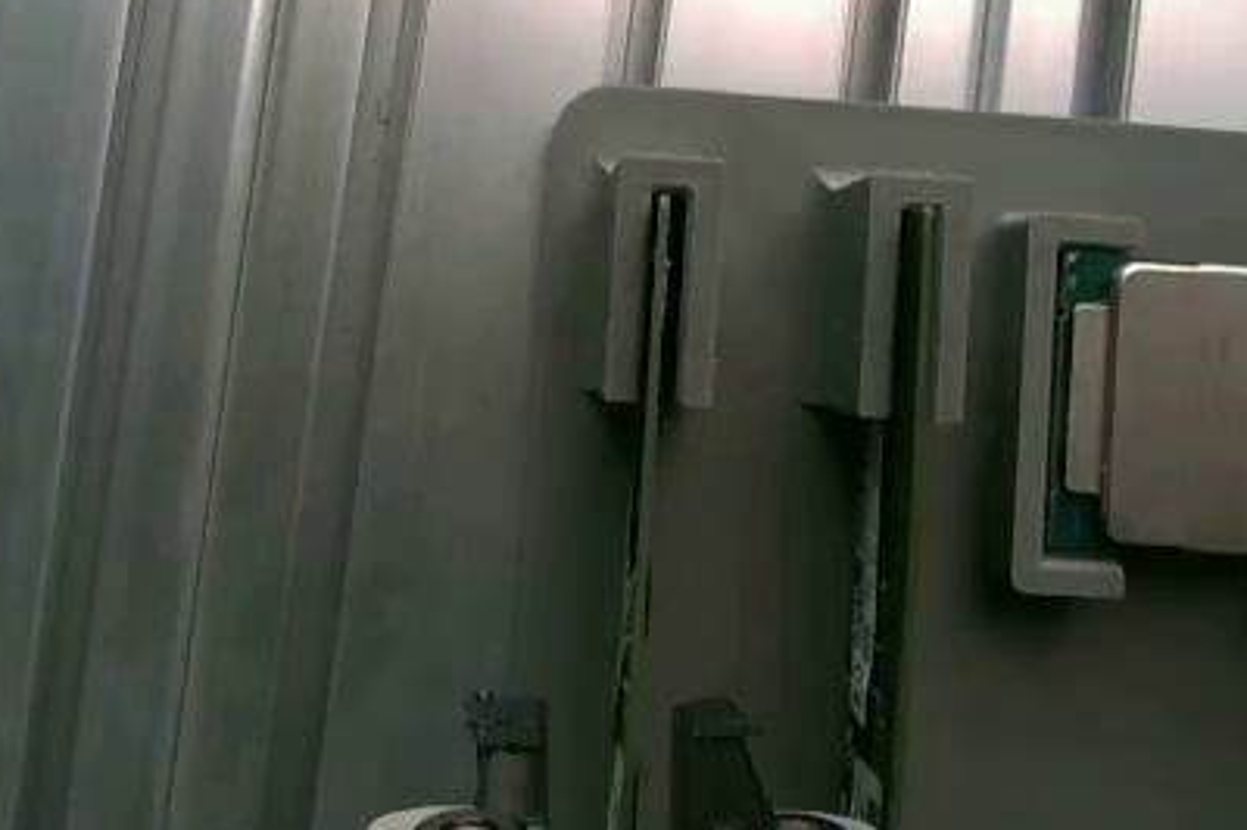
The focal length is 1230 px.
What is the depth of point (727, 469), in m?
0.195
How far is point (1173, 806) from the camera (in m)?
0.195
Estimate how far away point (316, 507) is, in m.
0.199
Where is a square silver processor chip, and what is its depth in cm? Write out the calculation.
Pixel: (1232, 357)
Opposite edges: (1224, 550), (1238, 270)
Size in the image = sqrt((1238 - 1224)^2 + (550 - 270)^2) = 280 px
True size: about 4.2 cm
Depth = focal length * true size / size in the image = 1230 * 4.2 / 280 = 18.4 cm
